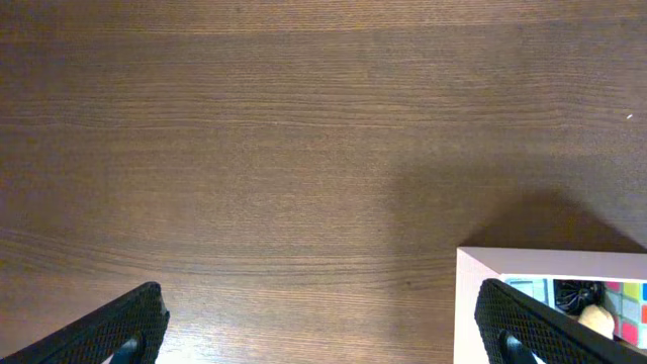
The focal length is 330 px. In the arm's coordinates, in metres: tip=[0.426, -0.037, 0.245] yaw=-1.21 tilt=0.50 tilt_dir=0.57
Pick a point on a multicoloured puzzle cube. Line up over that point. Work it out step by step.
Multicoloured puzzle cube: pixel (625, 294)
Going straight down, the gripper lands at: (349, 222)
Error right in the image ≈ 0.238 m
Error up in the image ≈ -0.052 m
Image right, in the arm's axes = (cos(yaw), sin(yaw)) = (cos(-1.21), sin(-1.21)) = (0.353, -0.936)
Image up, in the arm's axes = (-sin(yaw), cos(yaw)) = (0.936, 0.353)
Move = error right × image right + error up × image up = 0.238 × (0.353, -0.936) + (-0.052) × (0.936, 0.353) = (0.035, -0.241) m
Goal = tip + move = (0.426, -0.037) + (0.035, -0.241) = (0.461, -0.278) m
Length of the move = √(0.035² + (-0.241)²) = 0.244 m
Lined up already (within 0.02 m)? 0.244 ≥ 0.02, so no
